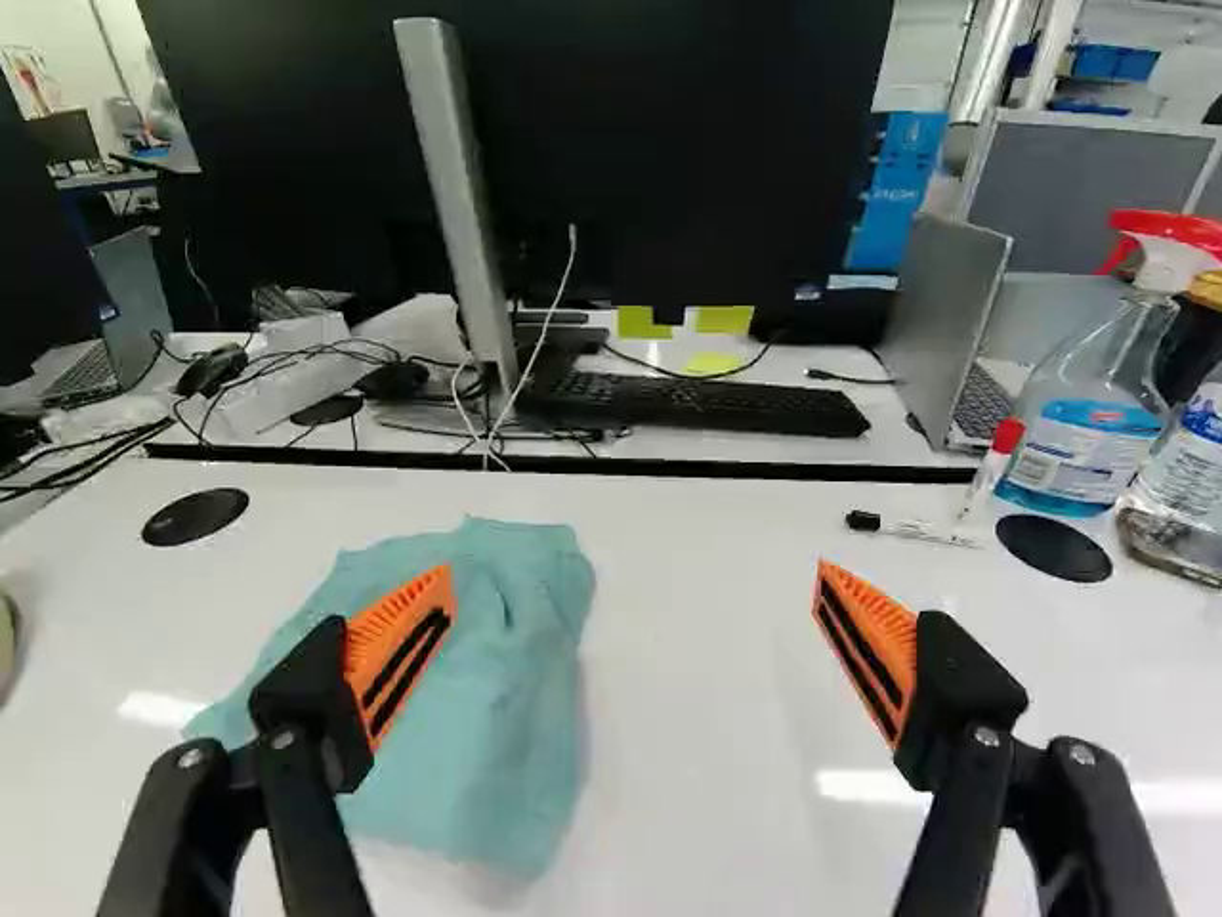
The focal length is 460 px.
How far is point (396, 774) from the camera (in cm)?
24.7
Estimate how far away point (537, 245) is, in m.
0.533
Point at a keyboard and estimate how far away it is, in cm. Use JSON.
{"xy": [575, 400], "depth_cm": 58.0}
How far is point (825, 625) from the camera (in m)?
0.171
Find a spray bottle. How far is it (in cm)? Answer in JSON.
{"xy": [1093, 409], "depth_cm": 38.8}
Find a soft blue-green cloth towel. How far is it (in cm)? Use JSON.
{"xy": [472, 782], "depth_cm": 23.9}
